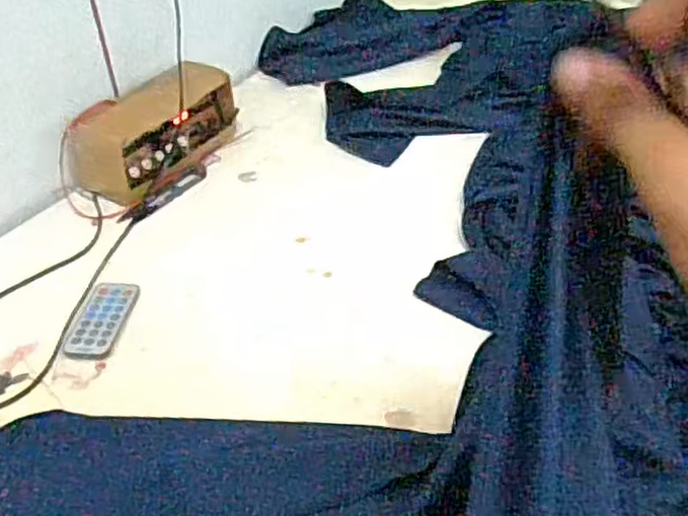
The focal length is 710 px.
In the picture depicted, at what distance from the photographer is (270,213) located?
28.40 inches

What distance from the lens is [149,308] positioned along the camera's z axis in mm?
616

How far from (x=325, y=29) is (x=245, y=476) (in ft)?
2.350

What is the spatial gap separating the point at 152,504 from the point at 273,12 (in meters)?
0.715

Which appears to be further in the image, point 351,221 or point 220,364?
point 351,221

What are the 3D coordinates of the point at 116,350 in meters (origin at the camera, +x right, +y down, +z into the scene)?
(-0.186, 0.075, 0.580)

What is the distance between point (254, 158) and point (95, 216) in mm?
183

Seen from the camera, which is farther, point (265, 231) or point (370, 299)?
point (265, 231)

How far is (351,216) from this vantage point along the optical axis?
0.706 meters

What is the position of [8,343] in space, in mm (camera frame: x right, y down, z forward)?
(-274, 69, 581)

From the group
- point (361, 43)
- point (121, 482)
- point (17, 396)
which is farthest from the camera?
point (361, 43)

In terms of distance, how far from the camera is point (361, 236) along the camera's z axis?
0.677 m

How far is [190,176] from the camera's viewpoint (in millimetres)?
763

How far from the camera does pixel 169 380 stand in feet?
1.816

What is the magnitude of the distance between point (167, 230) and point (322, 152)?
0.668 feet

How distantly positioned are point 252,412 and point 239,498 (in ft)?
0.295

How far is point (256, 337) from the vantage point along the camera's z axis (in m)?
0.586

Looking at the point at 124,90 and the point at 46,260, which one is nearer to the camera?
the point at 46,260

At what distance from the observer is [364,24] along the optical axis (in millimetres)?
991

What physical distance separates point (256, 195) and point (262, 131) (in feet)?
0.378

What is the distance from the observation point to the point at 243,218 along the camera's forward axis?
0.715 m

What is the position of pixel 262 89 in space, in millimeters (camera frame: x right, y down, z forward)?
(-106, -219, 922)

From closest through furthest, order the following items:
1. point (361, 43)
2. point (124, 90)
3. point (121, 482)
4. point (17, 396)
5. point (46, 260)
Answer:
point (121, 482) → point (17, 396) → point (46, 260) → point (124, 90) → point (361, 43)
